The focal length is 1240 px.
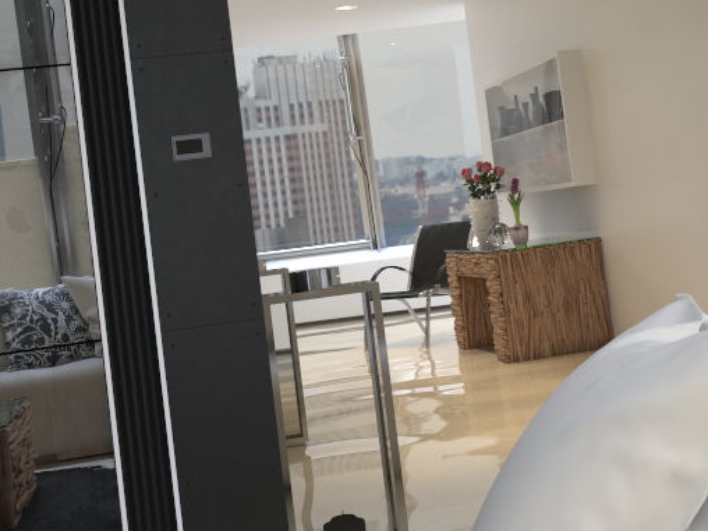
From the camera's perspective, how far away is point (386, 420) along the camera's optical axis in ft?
12.1

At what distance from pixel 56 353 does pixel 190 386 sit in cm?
38

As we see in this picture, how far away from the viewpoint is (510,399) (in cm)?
675

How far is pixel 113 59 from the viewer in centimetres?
352

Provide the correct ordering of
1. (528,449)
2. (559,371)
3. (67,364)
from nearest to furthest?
1. (528,449)
2. (67,364)
3. (559,371)

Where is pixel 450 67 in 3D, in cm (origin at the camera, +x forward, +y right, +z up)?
(1325, 105, 214)

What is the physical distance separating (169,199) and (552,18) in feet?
18.8

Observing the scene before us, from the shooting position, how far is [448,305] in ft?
45.6

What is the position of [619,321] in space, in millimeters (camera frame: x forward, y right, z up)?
(8217, 1773, -372)

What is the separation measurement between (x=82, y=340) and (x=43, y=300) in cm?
15

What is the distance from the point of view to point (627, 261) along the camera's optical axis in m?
7.92

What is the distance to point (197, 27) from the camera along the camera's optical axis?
355 centimetres

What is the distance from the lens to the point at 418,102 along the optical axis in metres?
13.4

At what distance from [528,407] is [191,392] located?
10.4ft

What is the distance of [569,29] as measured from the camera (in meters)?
8.39

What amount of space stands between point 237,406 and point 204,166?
69 cm

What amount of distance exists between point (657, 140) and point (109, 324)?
4.50 meters

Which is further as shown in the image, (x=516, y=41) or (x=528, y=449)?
(x=516, y=41)

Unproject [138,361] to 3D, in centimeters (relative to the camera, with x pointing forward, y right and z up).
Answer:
(354, -60, -26)

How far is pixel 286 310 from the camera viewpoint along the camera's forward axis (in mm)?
3649

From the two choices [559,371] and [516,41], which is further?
[516,41]

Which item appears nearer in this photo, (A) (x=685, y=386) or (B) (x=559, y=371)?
(A) (x=685, y=386)

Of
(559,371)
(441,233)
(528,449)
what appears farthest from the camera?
(441,233)
